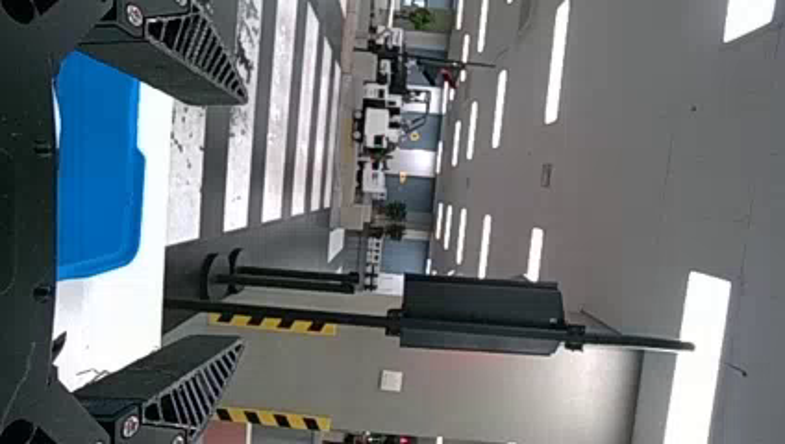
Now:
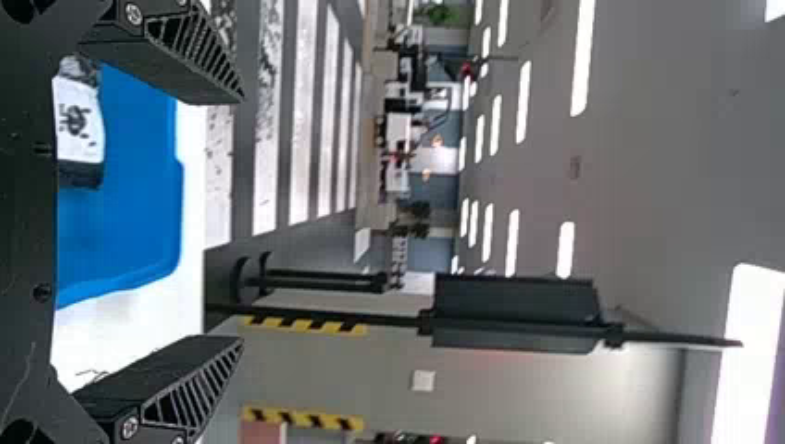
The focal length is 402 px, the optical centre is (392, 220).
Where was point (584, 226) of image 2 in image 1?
[553, 233]
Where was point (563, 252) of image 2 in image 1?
[533, 257]
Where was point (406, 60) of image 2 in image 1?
[386, 61]
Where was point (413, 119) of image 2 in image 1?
[392, 120]
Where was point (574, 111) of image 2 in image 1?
[548, 119]
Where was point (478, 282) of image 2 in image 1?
[448, 283]
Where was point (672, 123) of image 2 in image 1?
[637, 135]
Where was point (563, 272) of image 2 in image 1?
[532, 276]
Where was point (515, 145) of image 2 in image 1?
[491, 150]
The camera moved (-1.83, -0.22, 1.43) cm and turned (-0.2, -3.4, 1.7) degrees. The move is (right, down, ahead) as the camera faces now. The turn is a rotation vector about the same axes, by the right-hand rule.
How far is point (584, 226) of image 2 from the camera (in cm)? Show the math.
In image 1: (553, 233)
Lens distortion: small
With the camera's turn undone = (553, 233) rotated by (0.2, 3.4, -1.7) degrees = (582, 227)
Parallax in x = 582 - 584 = -2 px, too small to triangulate
Estimated depth ~ 393.3 cm
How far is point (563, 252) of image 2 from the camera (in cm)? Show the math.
In image 1: (533, 257)
Lens distortion: small
With the camera's turn undone = (533, 257) rotated by (0.2, 3.4, -1.7) degrees = (561, 252)
Parallax in x = 561 - 563 = -2 px, too small to triangulate
Estimated depth ~ 432.1 cm
